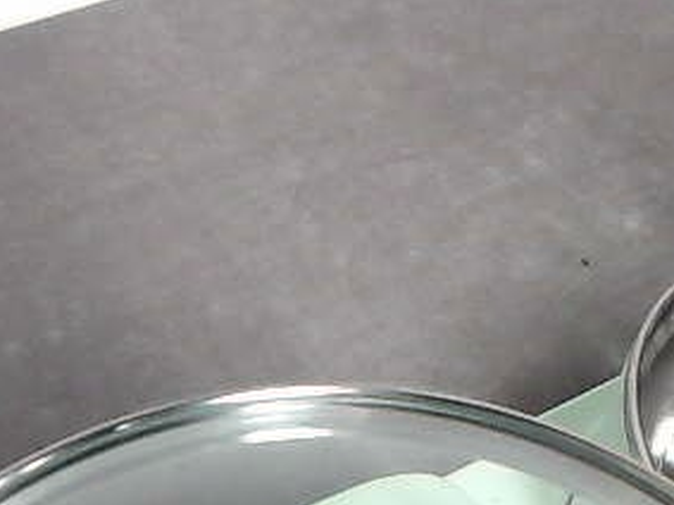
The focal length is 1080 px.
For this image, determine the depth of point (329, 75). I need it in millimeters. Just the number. 612
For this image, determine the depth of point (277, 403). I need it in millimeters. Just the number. 186
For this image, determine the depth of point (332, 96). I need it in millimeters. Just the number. 600
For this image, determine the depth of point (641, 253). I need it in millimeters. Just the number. 537
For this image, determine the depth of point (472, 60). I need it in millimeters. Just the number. 626
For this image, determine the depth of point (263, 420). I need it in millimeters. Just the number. 185
